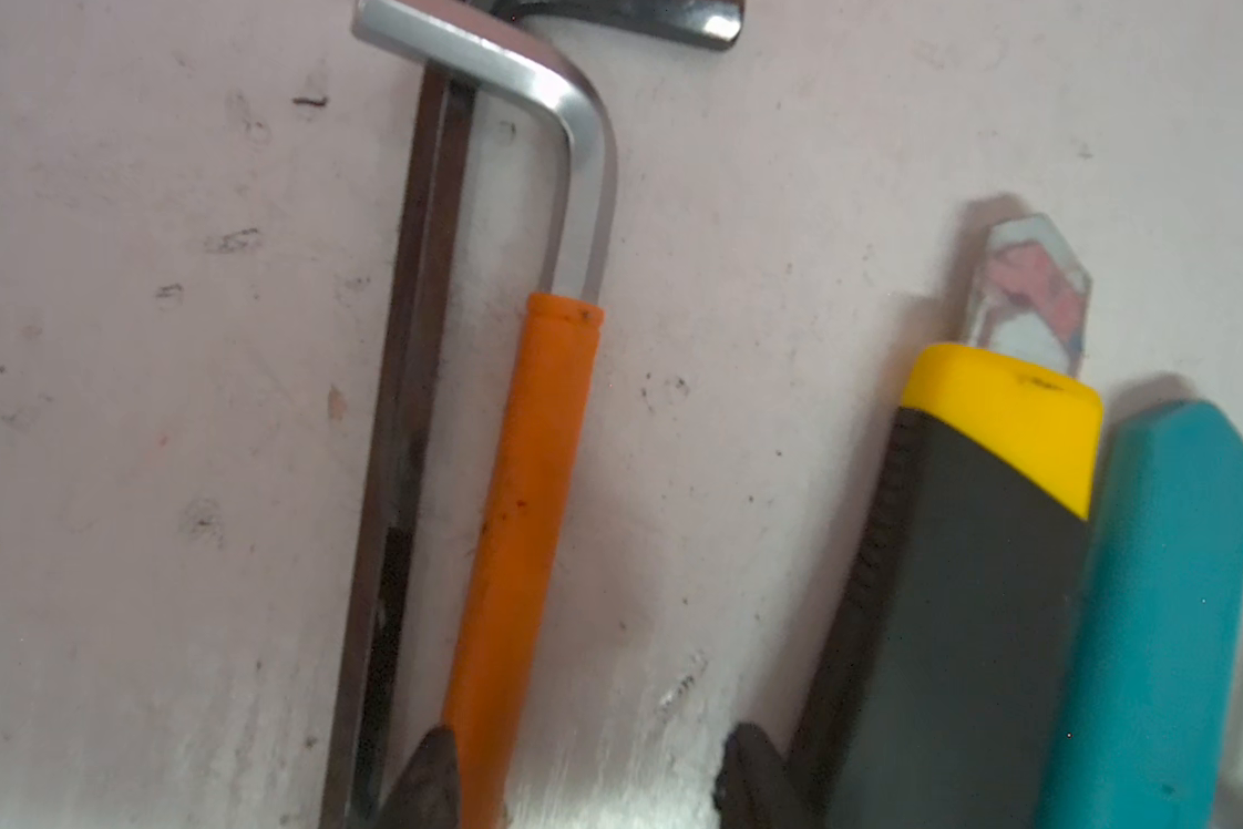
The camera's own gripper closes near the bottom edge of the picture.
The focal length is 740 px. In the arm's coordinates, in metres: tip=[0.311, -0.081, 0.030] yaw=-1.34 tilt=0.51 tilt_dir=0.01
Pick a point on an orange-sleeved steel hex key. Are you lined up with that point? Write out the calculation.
Orange-sleeved steel hex key: pixel (525, 509)
Where the gripper would land: (561, 709)
Gap right in the picture: about -0.006 m
Gap up in the picture: about 0.030 m
Picture right, in the arm's axes = (cos(yaw), sin(yaw)) = (cos(-1.34), sin(-1.34)) = (0.229, -0.973)
Picture up, in the arm's axes = (-sin(yaw), cos(yaw)) = (0.973, 0.229)
Move = gap right * picture right + gap up * picture up = -0.006 * (0.229, -0.973) + 0.030 * (0.973, 0.229) = (0.028, 0.013) m
New position = tip + move = (0.311, -0.081) + (0.028, 0.013) = (0.339, -0.068) m
Distance to move = sqrt(0.028^2 + 0.013^2) = 0.031 m
Lined up (within 0.02 m)? 0.031 >= 0.02, so no
